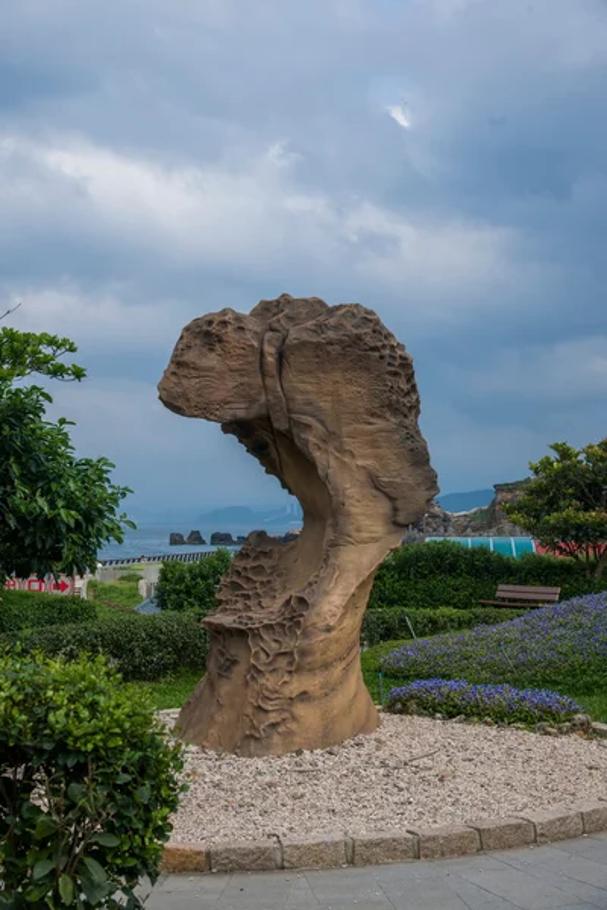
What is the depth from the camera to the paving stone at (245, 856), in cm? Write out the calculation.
Edge pixels: (209, 860), (281, 856)
Physical size across the line of sight: about 39.9 cm
Size in the image = sqrt((281 - 209)^2 + (860 - 856)^2) = 72 px
Focal length: about 920 px
Depth = focal length * physical size / size in the image = 920 * 39.9 / 72 = 509.8 cm
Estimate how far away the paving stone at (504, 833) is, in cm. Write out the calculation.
Edge pixels: (478, 837), (534, 830)
Physical size across the line of sight: about 34.0 cm
Size in the image = sqrt((534 - 478)^2 + (837 - 830)^2) = 56 px
Depth = focal length * physical size / size in the image = 920 * 34.0 / 56 = 558.6 cm
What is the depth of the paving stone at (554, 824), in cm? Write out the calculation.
Edge pixels: (526, 819), (579, 810)
Physical size across the line of sight: about 33.7 cm
Size in the image = sqrt((579 - 526)^2 + (819 - 810)^2) = 54 px
Depth = focal length * physical size / size in the image = 920 * 33.7 / 54 = 574.1 cm
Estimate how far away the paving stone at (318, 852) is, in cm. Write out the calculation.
Edge pixels: (283, 856), (346, 852)
Physical size across the line of sight: about 35.8 cm
Size in the image = sqrt((346 - 283)^2 + (856 - 852)^2) = 63 px
Depth = focal length * physical size / size in the image = 920 * 35.8 / 63 = 522.8 cm
